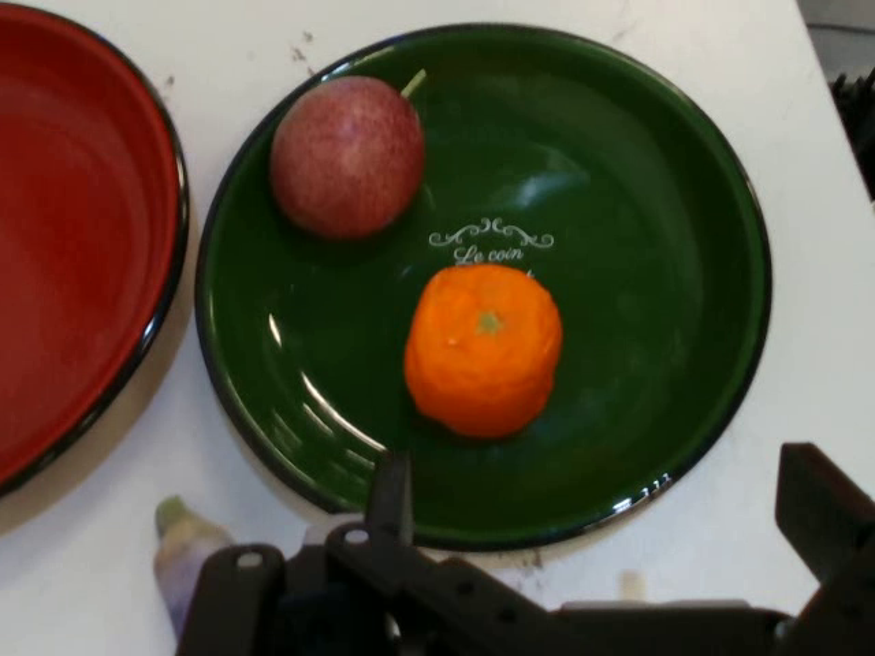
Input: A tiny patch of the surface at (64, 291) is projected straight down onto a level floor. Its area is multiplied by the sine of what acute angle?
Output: 88 degrees
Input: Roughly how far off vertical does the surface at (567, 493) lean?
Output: 39 degrees
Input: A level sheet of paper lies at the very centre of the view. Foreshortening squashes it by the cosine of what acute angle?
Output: 20 degrees
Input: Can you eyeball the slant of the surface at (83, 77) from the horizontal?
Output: 53 degrees
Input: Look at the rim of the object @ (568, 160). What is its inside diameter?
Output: 21.3 cm
